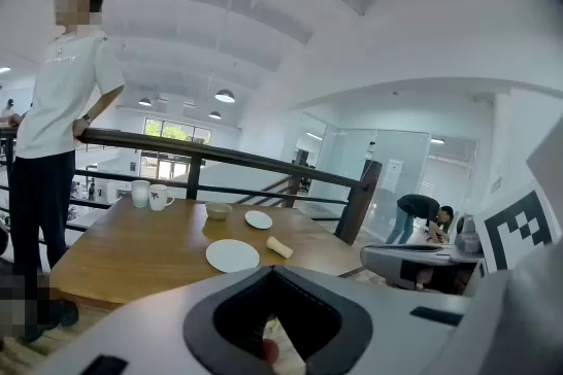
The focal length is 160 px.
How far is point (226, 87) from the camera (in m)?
3.721
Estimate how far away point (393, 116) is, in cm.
283.4
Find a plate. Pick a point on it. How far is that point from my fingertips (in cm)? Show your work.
Where the fingertips would meet: at (279, 266), depth ≈ 11.0 cm
Plate: at (233, 254), depth ≈ 43.2 cm
Forward = object depth − fingertip depth = 43.2 − 11.0 = 32.2 cm
Right of the fingertips ≈ -11.1 cm
Down from the fingertips ≈ 12.2 cm
Distance = √(forward² + right² + down²) = √(32.2² + (-11.1)² + 12.2²) = 36.2 cm
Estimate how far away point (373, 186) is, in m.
1.533
